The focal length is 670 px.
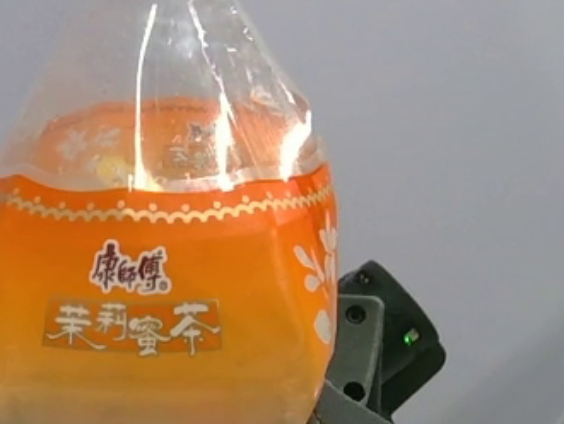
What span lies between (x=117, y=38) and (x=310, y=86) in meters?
0.600

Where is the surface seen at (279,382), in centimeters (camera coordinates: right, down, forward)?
(0.0, 2.3, 8.9)

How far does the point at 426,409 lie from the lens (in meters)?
0.744

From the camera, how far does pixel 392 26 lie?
0.685 m

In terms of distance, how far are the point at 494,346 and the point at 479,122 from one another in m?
0.236

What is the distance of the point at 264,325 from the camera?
0.286 ft

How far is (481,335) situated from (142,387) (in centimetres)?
69.9

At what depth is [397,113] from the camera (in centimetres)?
69.7

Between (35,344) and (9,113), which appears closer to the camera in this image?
(35,344)

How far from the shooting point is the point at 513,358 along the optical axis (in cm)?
74.3

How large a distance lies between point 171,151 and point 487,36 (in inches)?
25.87

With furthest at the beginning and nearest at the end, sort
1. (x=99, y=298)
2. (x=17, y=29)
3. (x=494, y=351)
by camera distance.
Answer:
(x=494, y=351) → (x=17, y=29) → (x=99, y=298)

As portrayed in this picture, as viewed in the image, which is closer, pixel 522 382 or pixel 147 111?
pixel 147 111

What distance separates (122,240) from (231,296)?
0.052 ft

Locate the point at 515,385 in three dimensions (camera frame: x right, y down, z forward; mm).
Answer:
(249, 188, 748)

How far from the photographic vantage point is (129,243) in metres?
0.085

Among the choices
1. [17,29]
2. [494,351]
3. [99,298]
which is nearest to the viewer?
[99,298]

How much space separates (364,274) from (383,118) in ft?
1.200

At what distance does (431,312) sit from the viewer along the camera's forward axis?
28.72 inches

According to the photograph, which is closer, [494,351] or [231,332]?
[231,332]

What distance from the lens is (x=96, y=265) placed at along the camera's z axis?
85 mm

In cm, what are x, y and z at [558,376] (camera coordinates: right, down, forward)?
(29.3, 17.8, 75.0)

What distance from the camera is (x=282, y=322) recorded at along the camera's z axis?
88 mm
